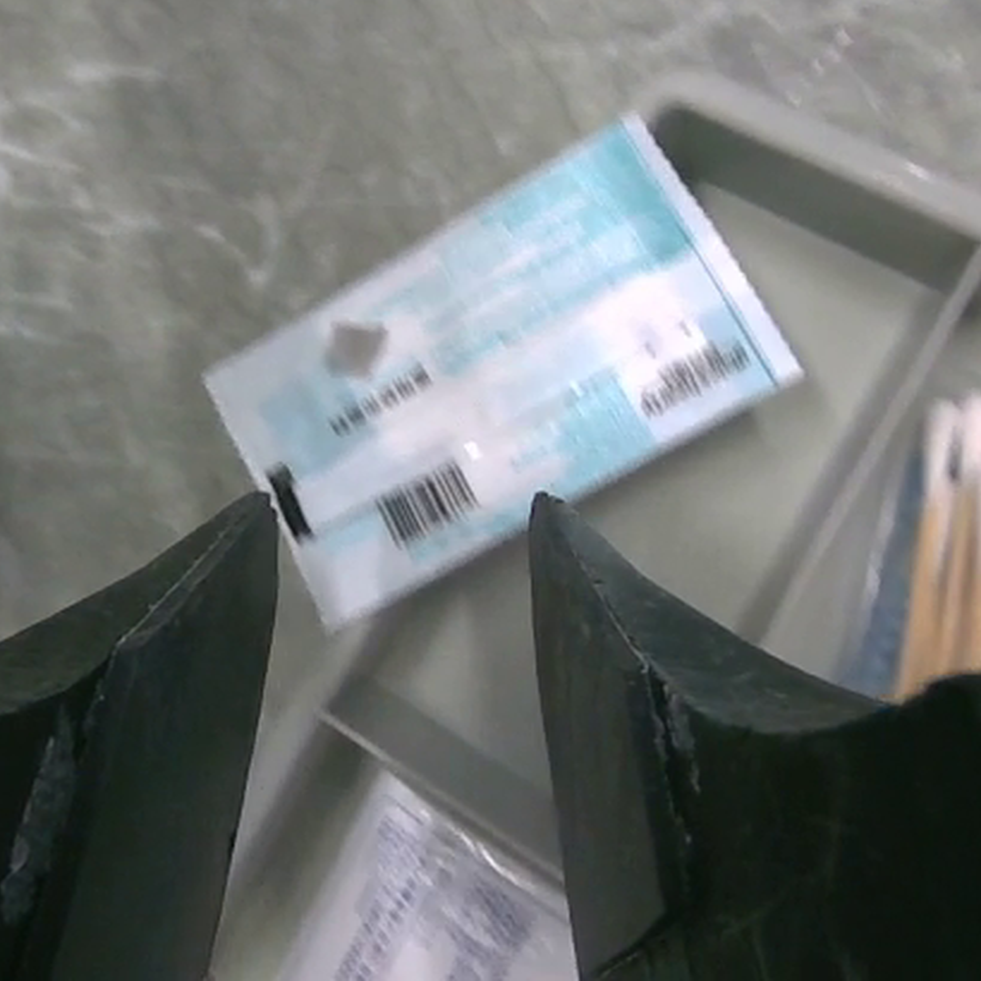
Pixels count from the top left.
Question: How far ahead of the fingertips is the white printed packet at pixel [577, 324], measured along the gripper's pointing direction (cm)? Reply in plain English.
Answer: In the pointing direction, the distance still to close between the jaws and the white printed packet at pixel [577, 324] is 4.7 cm.

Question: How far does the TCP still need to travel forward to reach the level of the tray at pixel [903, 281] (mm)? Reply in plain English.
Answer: Moving straight along its axis, the tool tip reaches the level of the tray at pixel [903, 281] after 71 mm.

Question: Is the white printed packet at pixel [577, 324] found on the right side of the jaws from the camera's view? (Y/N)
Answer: Y.

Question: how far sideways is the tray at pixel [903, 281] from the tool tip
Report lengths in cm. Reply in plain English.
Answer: The sideways correction needed to align the end effector with the tray at pixel [903, 281] is 10.7 cm right.

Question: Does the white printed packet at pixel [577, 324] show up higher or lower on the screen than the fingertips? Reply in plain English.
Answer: In the photo, the white printed packet at pixel [577, 324] appears higher than the fingertips.

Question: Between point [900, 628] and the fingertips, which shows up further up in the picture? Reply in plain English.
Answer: In the picture, the fingertips appear further up.

